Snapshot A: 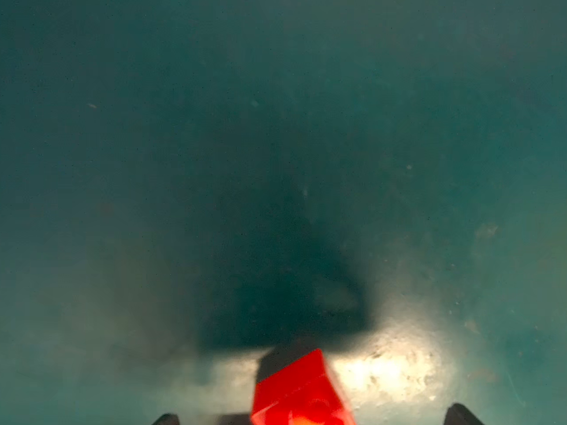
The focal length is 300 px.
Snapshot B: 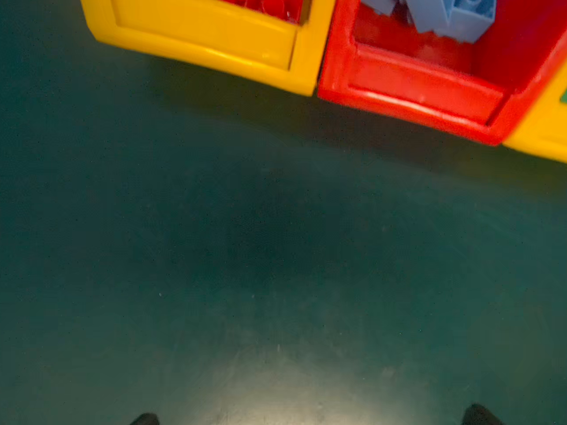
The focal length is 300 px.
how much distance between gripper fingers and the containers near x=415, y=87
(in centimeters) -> 15.7 centimeters.
